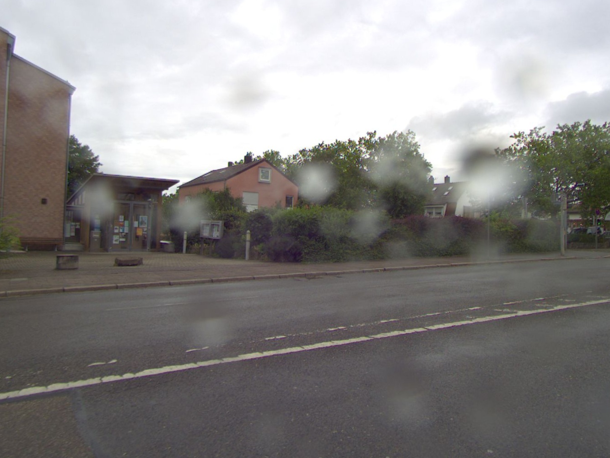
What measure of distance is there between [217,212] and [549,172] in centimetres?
3820

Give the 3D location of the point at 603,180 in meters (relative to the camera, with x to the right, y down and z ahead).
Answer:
(28.67, -4.55, 44.91)

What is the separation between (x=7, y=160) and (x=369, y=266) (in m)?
19.0

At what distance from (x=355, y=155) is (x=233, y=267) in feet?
162

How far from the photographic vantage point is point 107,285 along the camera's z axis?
10.5m

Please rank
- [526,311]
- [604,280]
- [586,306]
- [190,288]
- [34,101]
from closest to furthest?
1. [526,311]
2. [586,306]
3. [190,288]
4. [604,280]
5. [34,101]

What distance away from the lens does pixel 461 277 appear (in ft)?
40.3

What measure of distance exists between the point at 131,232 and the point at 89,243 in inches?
89.1

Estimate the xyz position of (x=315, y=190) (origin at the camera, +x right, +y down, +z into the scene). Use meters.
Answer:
(1.01, -3.69, 45.42)

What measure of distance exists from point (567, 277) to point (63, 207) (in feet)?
76.3

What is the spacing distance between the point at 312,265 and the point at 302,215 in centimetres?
278

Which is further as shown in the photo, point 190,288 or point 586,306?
point 190,288

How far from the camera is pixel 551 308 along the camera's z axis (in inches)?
302

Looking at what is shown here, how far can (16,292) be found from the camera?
927 centimetres

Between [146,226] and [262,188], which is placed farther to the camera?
[262,188]

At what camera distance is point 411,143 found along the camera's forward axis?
64.5 meters

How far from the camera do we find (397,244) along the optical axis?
20.1 metres

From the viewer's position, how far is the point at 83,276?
36.9 feet

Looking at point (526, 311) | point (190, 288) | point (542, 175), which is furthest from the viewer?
point (542, 175)

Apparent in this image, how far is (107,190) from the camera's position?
81.8 ft

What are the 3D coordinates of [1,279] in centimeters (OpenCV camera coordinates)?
(-728, 116, 1045)

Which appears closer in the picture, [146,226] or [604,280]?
[604,280]

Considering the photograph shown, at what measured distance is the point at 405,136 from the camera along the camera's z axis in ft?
212
